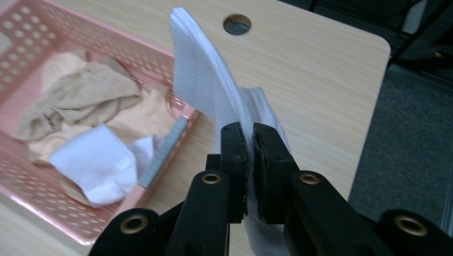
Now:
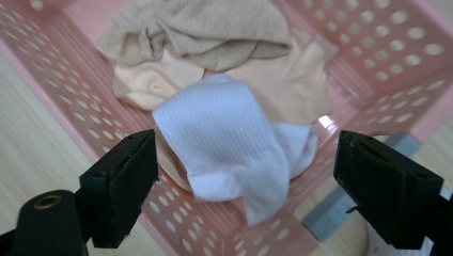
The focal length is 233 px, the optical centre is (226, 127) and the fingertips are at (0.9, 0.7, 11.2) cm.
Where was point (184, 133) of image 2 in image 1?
[70, 163]
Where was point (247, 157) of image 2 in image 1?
[117, 165]
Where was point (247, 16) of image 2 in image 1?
[106, 87]
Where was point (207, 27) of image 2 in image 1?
[83, 100]
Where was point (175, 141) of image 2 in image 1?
[66, 169]
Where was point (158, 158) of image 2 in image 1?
[65, 189]
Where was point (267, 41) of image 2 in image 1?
[123, 96]
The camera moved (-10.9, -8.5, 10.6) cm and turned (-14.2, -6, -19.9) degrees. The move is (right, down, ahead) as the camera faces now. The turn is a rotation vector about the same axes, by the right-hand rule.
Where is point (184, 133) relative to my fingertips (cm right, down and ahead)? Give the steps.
Same point in image 1: (70, 163)
Lens distortion: small
With the camera's turn undone = (70, 163) rotated by (14.2, 6, 19.9) degrees = (107, 57)
Disparity in x = 107 - 184 = -77 px
Pixels from centre = 107 - 226 = -119 px
Depth = (focal length * move right - pixels from centre * move ahead) / disparity = (233 * (-10.9) - (-119) * 10.6) / (-77) = (-2539.7 - (-1261.4)) / (-77) = -1278.3 / (-77) = 16.6 cm
Right of the camera = (x - centre x) * depth / focal length = (184 - 226) * 16.6 / 233 = -3.0 cm
Down from the camera = (y - centre y) * depth / focal length = (133 - 127) * 16.6 / 233 = 0.4 cm
From the fingertips = (right, down, depth) - fingertips = (-3.0, 0.4, 16.6) - (0.9, 0.7, 11.2) = (-3.9, -0.3, 5.4) cm
Would closing now pinch that exact spot? no
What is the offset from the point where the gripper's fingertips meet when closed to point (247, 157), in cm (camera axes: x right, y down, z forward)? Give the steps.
Same point in image 1: (117, 165)
Lens distortion: small
With the camera's turn undone = (117, 165) rotated by (14.2, 6, 19.9) degrees = (148, 74)
Disparity in x = 148 - 247 = -99 px
Pixels from centre = 148 - 226 = -78 px
Depth = (focal length * move right - pixels from centre * move ahead) / disparity = (233 * (-10.9) - (-78) * 10.6) / (-99) = (-2539.7 - (-826.8)) / (-99) = -1712.9 / (-99) = 17.3 cm
Right of the camera = (x - centre x) * depth / focal length = (247 - 226) * 17.3 / 233 = 1.6 cm
Down from the camera = (y - centre y) * depth / focal length = (157 - 127) * 17.3 / 233 = 2.2 cm
From the fingertips = (right, down, depth) - fingertips = (1.6, 2.2, 17.3) - (0.9, 0.7, 11.2) = (0.7, 1.5, 6.1) cm
Would closing now pinch that exact spot? no
